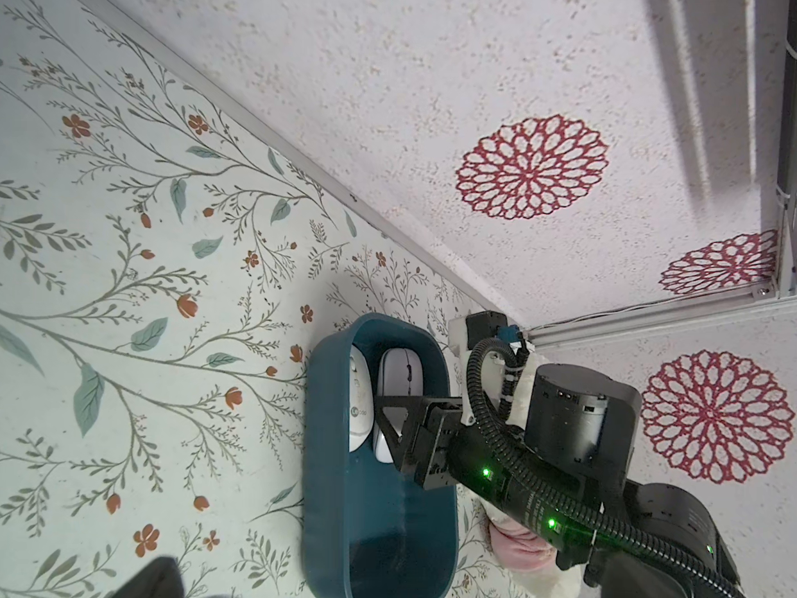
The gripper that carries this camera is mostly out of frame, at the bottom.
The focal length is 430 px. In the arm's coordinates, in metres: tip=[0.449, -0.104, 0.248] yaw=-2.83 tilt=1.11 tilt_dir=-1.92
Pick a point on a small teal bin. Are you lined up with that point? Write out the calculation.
Small teal bin: pixel (378, 525)
Where the gripper would land if lowered straight down: (57, 521)
Gap right in the image: about 0.265 m
Gap up in the image: about -0.019 m
Image right, in the arm's axes = (cos(yaw), sin(yaw)) = (cos(-2.83), sin(-2.83)) = (-0.952, -0.307)
Image up, in the arm's axes = (-sin(yaw), cos(yaw)) = (0.307, -0.952)
Move = gap right * image right + gap up * image up = 0.265 * (-0.952, -0.307) + (-0.019) * (0.307, -0.952) = (-0.258, -0.063) m
Goal = tip + move = (0.449, -0.104) + (-0.258, -0.063) = (0.191, -0.167) m
Length of the move = sqrt((-0.258)^2 + (-0.063)^2) = 0.266 m
Lined up (within 0.02 m)? 0.266 >= 0.02, so no
